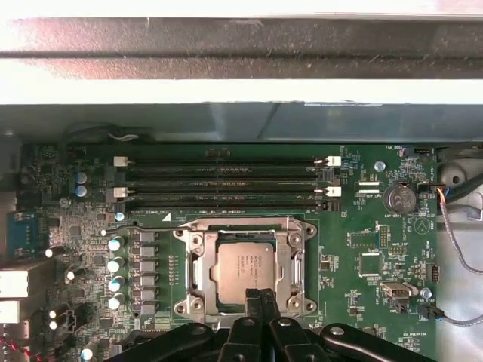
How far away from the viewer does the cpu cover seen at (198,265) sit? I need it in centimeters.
roughly 20.8 cm
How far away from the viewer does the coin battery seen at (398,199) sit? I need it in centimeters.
roughly 21.4 cm
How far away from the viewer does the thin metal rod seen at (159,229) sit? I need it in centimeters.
roughly 19.4 cm
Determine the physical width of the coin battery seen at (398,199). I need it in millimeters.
roughly 23 mm
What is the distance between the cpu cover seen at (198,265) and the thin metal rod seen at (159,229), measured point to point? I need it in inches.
roughly 1.5 in
